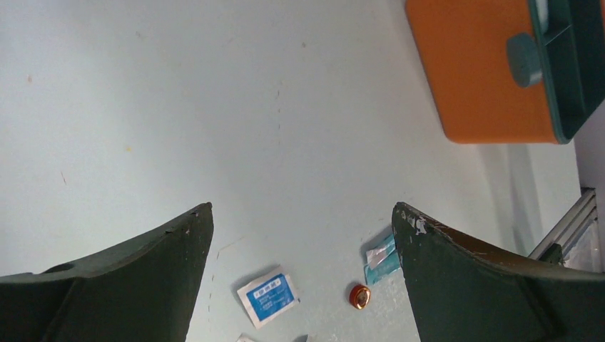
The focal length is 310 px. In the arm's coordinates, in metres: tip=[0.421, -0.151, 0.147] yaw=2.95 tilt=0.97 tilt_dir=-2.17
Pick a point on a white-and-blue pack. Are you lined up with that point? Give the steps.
White-and-blue pack: pixel (267, 296)
Going straight down, the gripper lands at: (225, 192)
Error right in the image ≈ 0.038 m
Error up in the image ≈ -0.098 m
Image right, in the arm's axes = (cos(yaw), sin(yaw)) = (cos(2.95), sin(2.95)) = (-0.982, 0.190)
Image up, in the arm's axes = (-sin(yaw), cos(yaw)) = (-0.190, -0.982)
Move = error right × image right + error up × image up = 0.038 × (-0.982, 0.190) + (-0.098) × (-0.190, -0.982) = (-0.019, 0.103) m
New position = tip + move = (0.421, -0.151) + (-0.019, 0.103) = (0.402, -0.048) m
Length of the move = √((-0.019)² + 0.103²) = 0.105 m
Lined up (within 0.02 m)? 0.105 ≥ 0.02, so no
